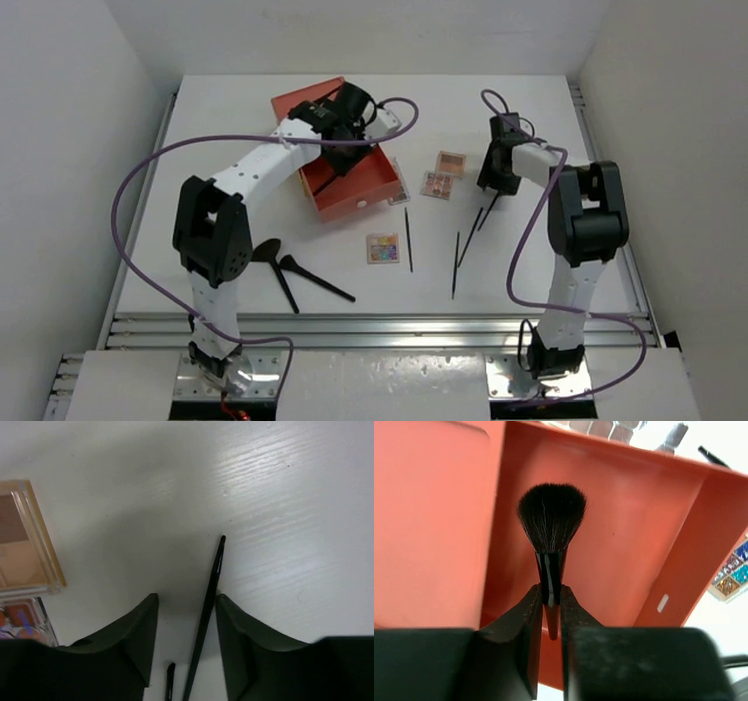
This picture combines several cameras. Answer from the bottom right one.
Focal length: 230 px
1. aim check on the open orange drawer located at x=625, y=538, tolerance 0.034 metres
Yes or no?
No.
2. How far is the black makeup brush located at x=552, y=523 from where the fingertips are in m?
0.063 metres.
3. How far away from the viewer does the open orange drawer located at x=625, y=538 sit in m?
0.185 metres.
